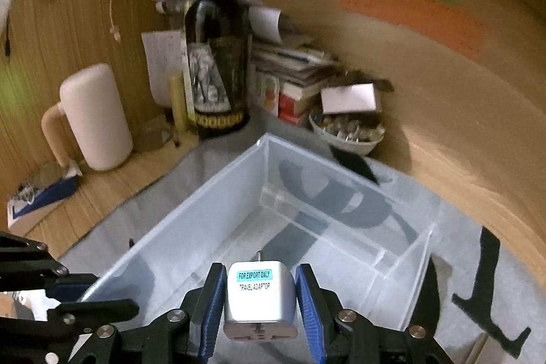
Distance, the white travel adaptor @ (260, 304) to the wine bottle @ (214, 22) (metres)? 0.26
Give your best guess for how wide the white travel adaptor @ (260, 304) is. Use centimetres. 3
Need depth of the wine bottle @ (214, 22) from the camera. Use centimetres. 19
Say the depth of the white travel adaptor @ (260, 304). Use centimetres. 9
